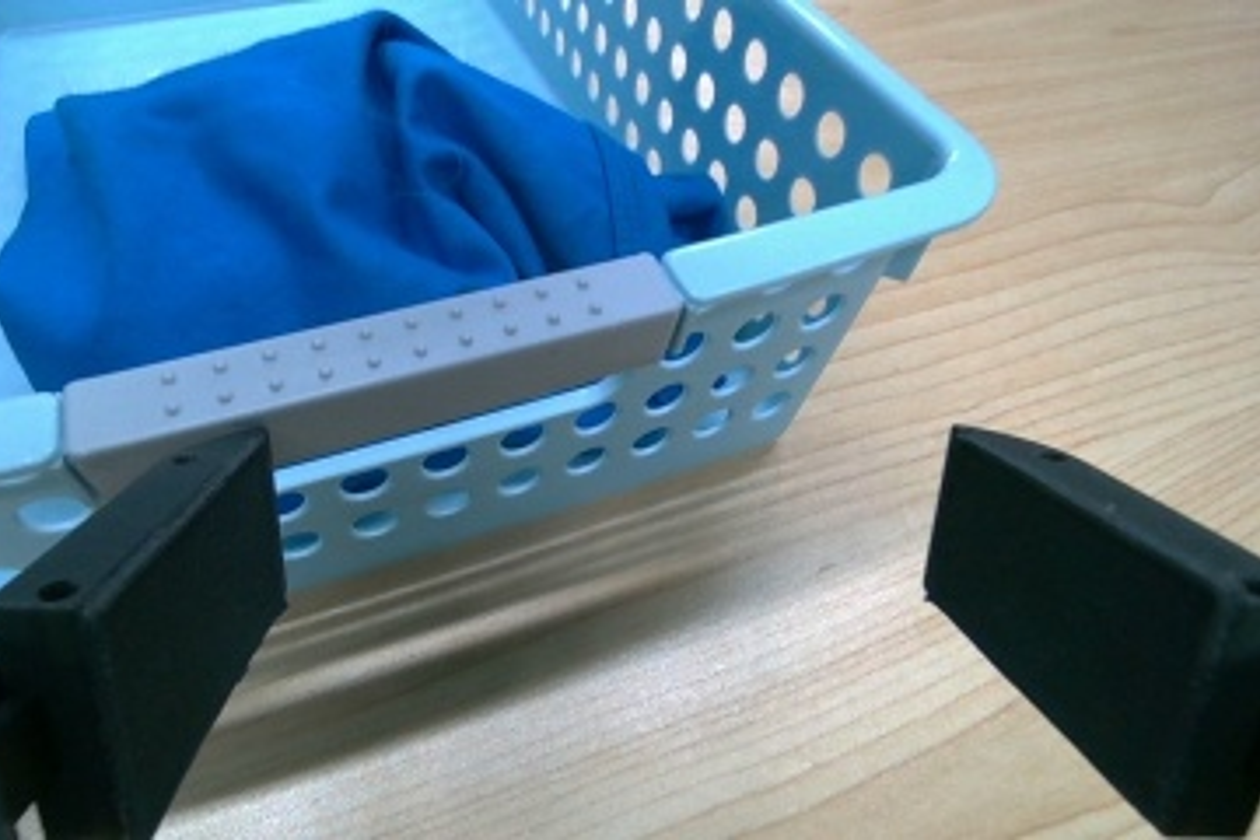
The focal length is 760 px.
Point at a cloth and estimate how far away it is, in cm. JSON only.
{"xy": [313, 194], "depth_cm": 13.5}
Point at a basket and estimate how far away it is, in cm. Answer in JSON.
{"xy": [813, 229], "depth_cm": 11.4}
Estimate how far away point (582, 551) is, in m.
0.173
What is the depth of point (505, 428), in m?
0.133
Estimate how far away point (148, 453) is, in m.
0.089
